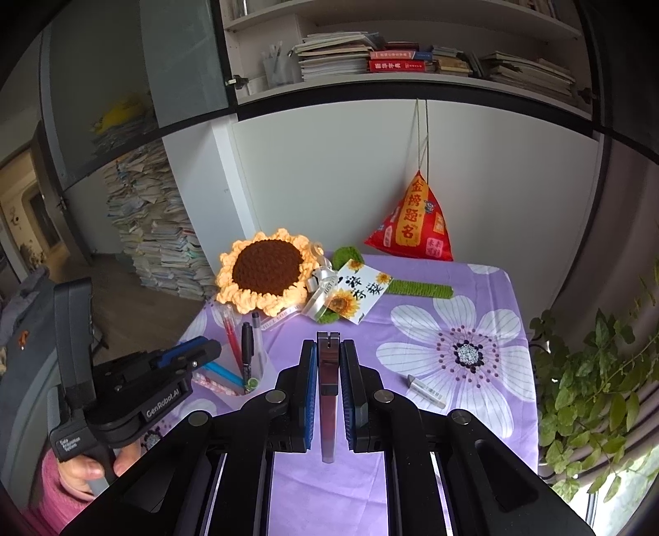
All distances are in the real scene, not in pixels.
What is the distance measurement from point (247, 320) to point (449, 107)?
2.051ft

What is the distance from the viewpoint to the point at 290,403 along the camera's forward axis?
0.079 meters

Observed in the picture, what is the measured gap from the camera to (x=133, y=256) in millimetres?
1285

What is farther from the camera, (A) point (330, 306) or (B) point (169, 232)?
(B) point (169, 232)

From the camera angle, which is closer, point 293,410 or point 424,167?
point 293,410

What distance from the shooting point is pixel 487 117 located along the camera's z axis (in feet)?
1.331

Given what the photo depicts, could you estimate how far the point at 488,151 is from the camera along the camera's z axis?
0.459 m

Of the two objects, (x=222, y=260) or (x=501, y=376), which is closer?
(x=501, y=376)

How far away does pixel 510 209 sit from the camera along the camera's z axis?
52.8 cm

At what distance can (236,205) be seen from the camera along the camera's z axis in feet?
2.327

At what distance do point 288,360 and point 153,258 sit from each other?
51.10 inches

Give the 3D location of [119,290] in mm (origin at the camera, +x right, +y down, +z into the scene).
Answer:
(-1639, 63, 1512)

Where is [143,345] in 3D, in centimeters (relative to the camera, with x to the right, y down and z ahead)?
(-97.8, 33.9, 106.8)

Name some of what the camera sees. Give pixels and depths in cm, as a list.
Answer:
- dark clip (328, 396): 12.2 cm

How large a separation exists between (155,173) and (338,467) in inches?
44.91

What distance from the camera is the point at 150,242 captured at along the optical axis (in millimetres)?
1133

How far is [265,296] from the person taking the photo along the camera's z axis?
0.409 metres

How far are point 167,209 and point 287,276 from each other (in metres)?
0.835
